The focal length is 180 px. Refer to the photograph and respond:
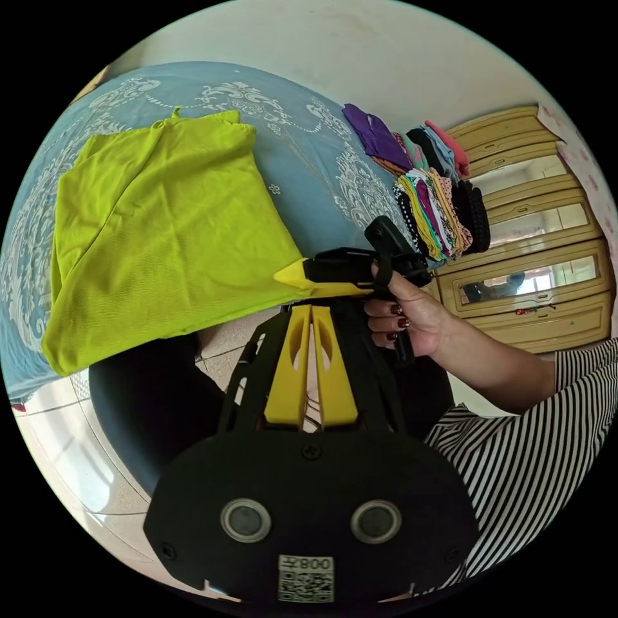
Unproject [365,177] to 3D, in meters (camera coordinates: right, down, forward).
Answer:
(0.294, -0.732, 0.779)

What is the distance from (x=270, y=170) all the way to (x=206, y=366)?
110.5 cm

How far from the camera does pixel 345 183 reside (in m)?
0.647

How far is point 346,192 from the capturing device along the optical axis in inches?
24.87

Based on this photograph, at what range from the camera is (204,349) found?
1023 mm

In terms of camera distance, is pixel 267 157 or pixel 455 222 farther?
pixel 455 222

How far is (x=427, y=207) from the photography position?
88.0cm

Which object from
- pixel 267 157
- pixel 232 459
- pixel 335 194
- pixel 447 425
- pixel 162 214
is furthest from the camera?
pixel 335 194

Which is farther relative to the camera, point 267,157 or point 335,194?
point 335,194

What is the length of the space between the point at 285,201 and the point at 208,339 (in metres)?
0.972

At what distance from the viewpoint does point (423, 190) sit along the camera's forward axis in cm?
85.2

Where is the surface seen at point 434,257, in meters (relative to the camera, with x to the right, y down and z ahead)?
(0.851, -0.389, 1.029)

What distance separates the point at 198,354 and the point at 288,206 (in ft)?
3.198

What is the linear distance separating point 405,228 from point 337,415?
1209 mm

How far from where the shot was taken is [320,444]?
0.161 ft

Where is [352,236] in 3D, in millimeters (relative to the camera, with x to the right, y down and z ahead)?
(144, -267, 580)

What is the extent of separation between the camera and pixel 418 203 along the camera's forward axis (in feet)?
2.948

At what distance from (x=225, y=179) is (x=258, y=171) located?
102 millimetres

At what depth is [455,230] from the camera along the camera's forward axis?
0.832 m

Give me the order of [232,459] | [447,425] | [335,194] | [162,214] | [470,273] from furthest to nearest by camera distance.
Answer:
[470,273]
[335,194]
[447,425]
[162,214]
[232,459]

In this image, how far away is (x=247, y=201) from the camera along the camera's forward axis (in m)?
0.335

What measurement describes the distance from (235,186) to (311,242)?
236 millimetres

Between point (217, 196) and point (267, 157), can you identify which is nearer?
point (217, 196)
